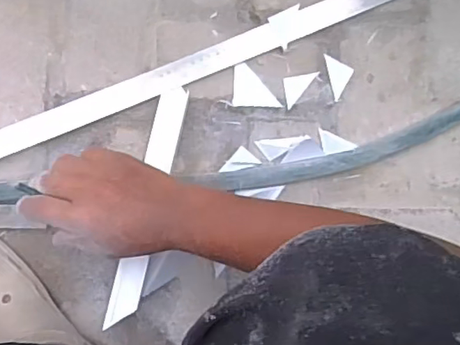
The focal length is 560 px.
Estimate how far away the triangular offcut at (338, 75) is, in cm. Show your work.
Opposite edges: (325, 53), (337, 102)
Actual size ≈ 5.8 cm
Size in the image = √((337 − 325)² + (102 − 53)²) = 50 px
Depth = focal length × actual size ÷ size in the image = 560 × 5.8 ÷ 50 = 65.0 cm
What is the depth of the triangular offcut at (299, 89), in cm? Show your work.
Opposite edges: (318, 71), (287, 109)
Actual size ≈ 5.7 cm
Size in the image = √((318 − 287)² + (109 − 71)²) = 49 px
Depth = focal length × actual size ÷ size in the image = 560 × 5.7 ÷ 49 = 65.1 cm
